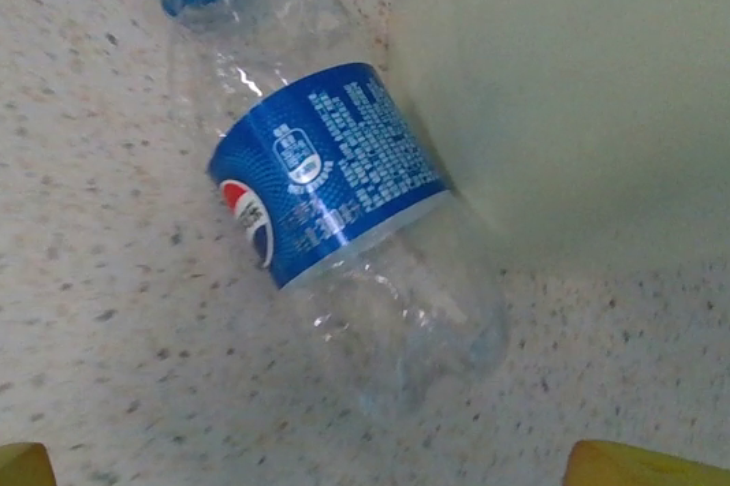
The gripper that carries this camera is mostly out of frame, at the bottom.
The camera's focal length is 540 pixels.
Q1. Work out where to send the fingers, relative to themselves, to reach the blue-label bottle at pixel column 331, row 174.
A1. 0.006 m to the right, then 0.036 m up, then 0.058 m forward

Q2. Vertically, in the tool's frame, how far is it from the tool tip's line to the knife holder at pixel column 572, row 89?
A2. 0.057 m up

Q3. How far forward until the jaws are level with the knife holder at pixel column 572, row 89?
A3. 0.048 m

Q4. Would you say the knife holder at pixel column 572, row 89 is left or right of the gripper?
A4. Right

